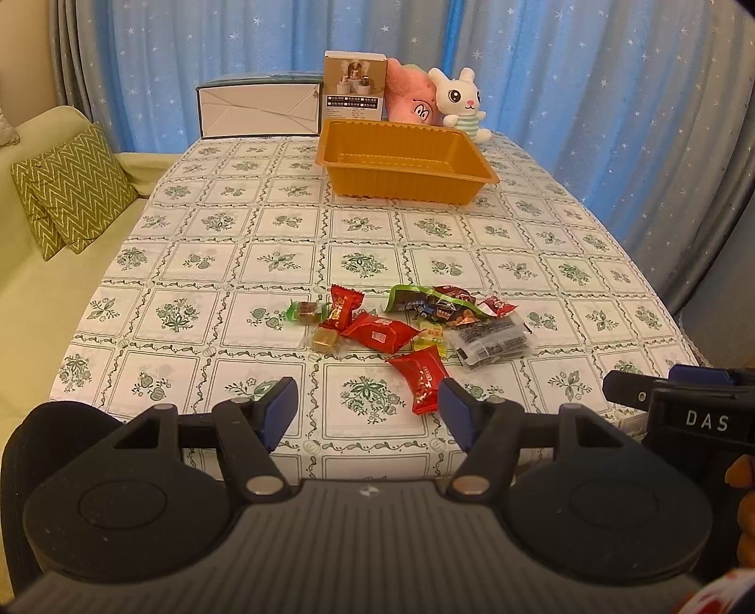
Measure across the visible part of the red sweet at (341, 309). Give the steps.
True size ≈ 4.3 cm
Edges: (336, 329), (348, 289)
Size in pixels = √((348 - 336)² + (329 - 289)²) = 42 px
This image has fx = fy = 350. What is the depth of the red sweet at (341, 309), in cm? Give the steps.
Depth = focal length × true size / size in pixels = 350 × 4.3 / 42 = 35.8 cm
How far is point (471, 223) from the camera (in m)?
0.506
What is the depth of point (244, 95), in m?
0.626
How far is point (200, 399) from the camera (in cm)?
27.4
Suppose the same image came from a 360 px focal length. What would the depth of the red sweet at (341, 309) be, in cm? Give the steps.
Depth = focal length × true size / size in pixels = 360 × 4.3 / 42 = 36.9 cm
